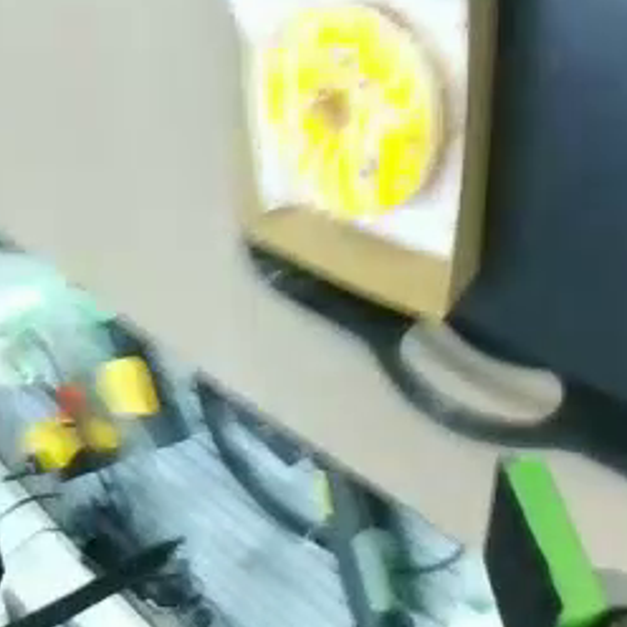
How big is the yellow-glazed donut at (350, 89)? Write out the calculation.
Physical size ≈ 9.1 cm
Edge pixels: (336, 7), (366, 215)
Size in pixels = √((366 − 336)² + (215 − 7)²) = 210 px
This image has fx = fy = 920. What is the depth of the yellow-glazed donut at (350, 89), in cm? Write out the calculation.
Depth = focal length × physical size / size in pixels = 920 × 9.1 / 210 = 39.9 cm
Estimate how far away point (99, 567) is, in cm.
113.9
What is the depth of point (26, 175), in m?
0.729
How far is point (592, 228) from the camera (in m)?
0.339
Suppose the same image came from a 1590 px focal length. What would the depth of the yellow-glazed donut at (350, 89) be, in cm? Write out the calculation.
Depth = focal length × physical size / size in pixels = 1590 × 9.1 / 210 = 68.9 cm
